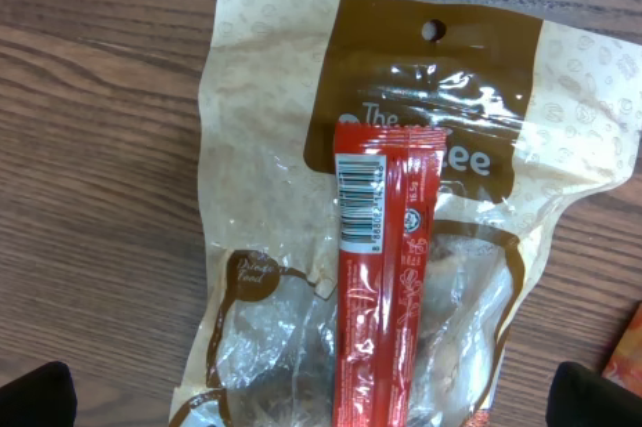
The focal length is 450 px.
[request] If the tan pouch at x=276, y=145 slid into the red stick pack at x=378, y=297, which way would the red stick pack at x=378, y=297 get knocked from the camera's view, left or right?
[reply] right
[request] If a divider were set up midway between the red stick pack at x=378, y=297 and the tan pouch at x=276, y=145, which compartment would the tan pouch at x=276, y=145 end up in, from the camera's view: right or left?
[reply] left
